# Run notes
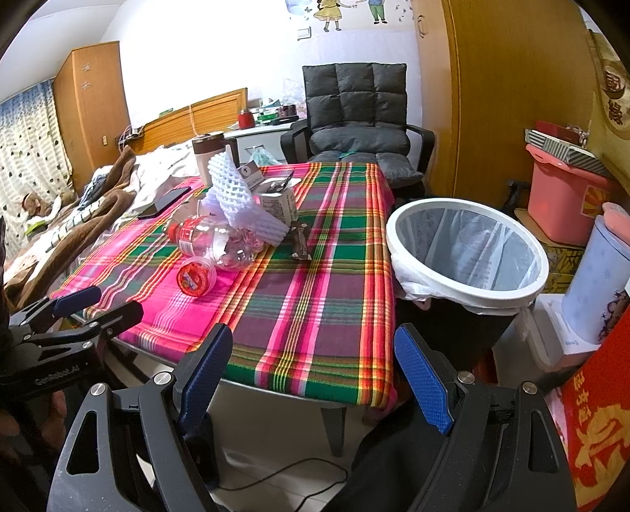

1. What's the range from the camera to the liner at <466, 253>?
~38.5cm
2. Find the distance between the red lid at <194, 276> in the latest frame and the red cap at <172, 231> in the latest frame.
~12.9cm
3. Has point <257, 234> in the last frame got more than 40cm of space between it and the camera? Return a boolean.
False
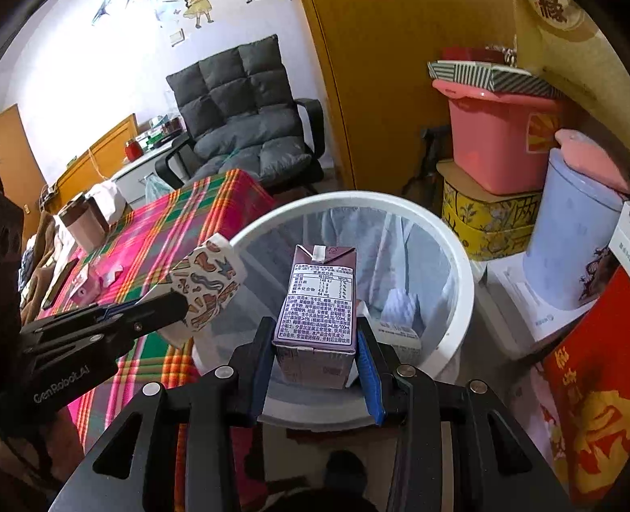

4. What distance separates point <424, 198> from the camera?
~59.3cm
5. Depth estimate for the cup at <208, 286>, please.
~15.4cm
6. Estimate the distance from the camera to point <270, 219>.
~28.1cm
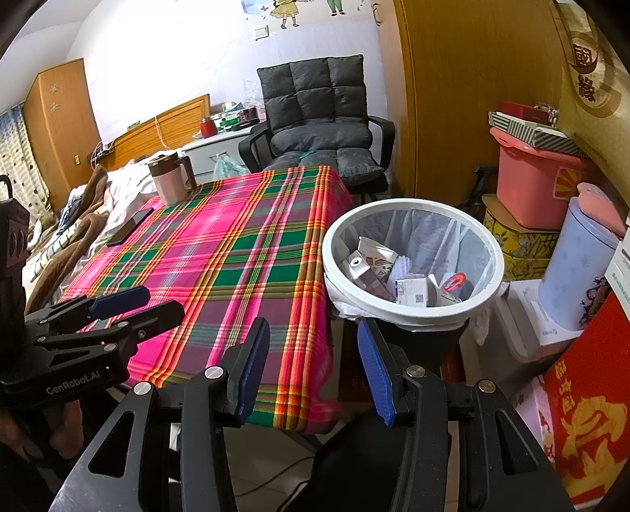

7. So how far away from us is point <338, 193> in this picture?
~52.3cm
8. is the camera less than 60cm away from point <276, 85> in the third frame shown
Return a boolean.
False
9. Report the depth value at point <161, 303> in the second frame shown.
~12.4cm
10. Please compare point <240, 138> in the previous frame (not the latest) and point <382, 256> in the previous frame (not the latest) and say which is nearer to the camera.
Point <382, 256> in the previous frame (not the latest)
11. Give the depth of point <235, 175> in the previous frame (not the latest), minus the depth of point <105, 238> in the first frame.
-17.9cm
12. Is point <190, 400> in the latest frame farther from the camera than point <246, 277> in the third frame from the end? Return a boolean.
False
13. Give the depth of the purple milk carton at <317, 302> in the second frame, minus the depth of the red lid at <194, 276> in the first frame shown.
-11.8cm
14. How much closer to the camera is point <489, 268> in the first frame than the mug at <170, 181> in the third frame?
17.2cm
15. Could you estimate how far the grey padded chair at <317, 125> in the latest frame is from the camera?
~90.6cm
